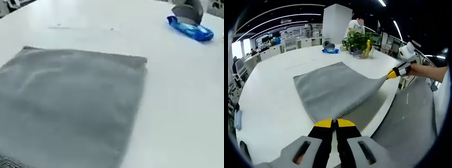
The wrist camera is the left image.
(1) The towel at column 52, row 106 is how far from the spot at pixel column 198, row 125?
1. 25 cm
2. 3 cm
3. 5 cm
4. 12 cm
Solution: 1.
(2) Is it the case that the towel at column 52, row 106 lies farther from the camera than the spot at pixel column 86, row 62?
1. No
2. Yes
Solution: 1.
(3) Where along the depth axis is the spot at pixel column 161, row 77, counting from the camera?
1. 60 cm
2. 22 cm
3. 98 cm
4. 36 cm
Solution: 4.
(4) If I'm looking through this camera, how far away is the spot at pixel column 211, row 118?
1. 28 cm
2. 15 cm
Solution: 1.
(5) The spot at pixel column 191, row 71 closer than the spot at pixel column 97, row 115?
1. Yes
2. No
Solution: 2.
